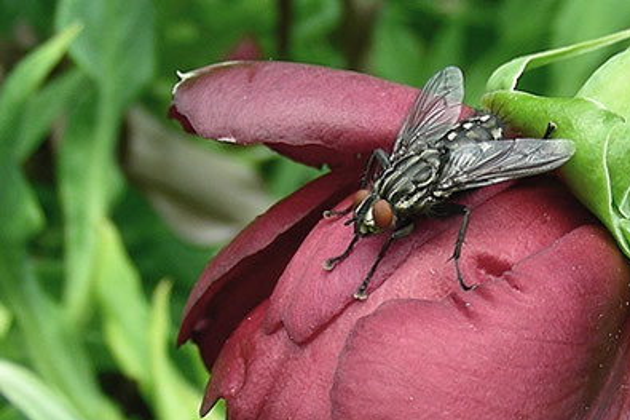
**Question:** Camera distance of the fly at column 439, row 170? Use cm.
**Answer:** Estimated at 16.2 centimetres.

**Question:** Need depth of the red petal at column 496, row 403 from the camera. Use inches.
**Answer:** Maybe 5.9 inches.

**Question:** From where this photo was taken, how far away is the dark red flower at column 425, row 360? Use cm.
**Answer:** Its depth is about 14.9 centimetres.

